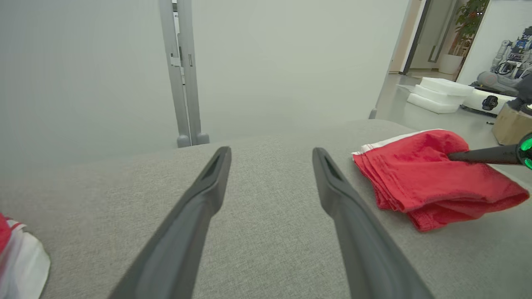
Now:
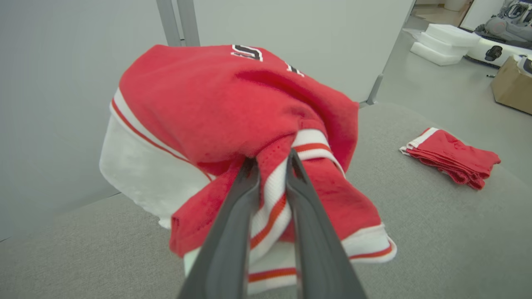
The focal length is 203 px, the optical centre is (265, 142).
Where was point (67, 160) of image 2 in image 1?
[47, 146]
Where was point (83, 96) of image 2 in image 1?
[78, 81]
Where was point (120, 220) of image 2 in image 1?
[64, 175]
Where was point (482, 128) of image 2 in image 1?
hidden
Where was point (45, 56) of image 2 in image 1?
[53, 38]
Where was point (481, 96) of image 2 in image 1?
[484, 139]
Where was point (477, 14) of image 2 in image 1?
[469, 72]
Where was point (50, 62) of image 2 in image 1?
[56, 45]
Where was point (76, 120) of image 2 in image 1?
[65, 104]
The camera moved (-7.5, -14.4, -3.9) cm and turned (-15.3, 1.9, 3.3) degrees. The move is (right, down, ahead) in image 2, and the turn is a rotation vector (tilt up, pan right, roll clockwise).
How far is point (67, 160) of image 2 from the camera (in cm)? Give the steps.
In image 1: (47, 146)
Lens distortion: too large to triangulate
Depth ~ 54.0 cm
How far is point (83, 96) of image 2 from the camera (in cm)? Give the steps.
In image 1: (78, 81)
Lens distortion: too large to triangulate
Depth ~ 47.3 cm
